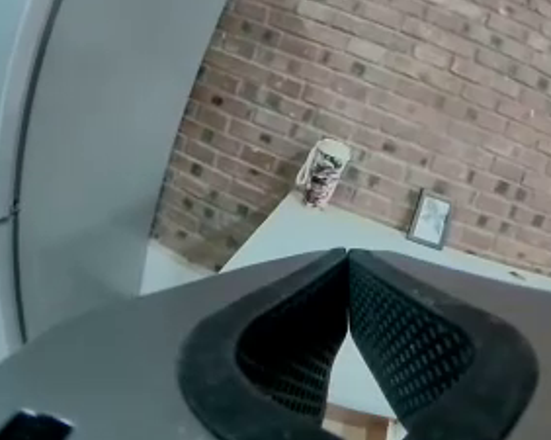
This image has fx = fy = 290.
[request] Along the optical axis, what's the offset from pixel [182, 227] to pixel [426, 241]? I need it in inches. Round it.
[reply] -10 inches
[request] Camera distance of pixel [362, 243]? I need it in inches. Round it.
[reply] 28 inches
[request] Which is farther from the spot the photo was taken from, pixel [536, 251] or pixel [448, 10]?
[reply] Pixel [536, 251]
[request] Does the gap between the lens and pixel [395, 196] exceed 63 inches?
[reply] No
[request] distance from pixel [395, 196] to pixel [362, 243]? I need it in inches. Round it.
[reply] 8 inches
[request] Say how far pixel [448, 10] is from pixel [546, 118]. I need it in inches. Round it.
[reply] 18 inches
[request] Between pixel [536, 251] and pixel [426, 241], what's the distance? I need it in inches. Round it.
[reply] 16 inches
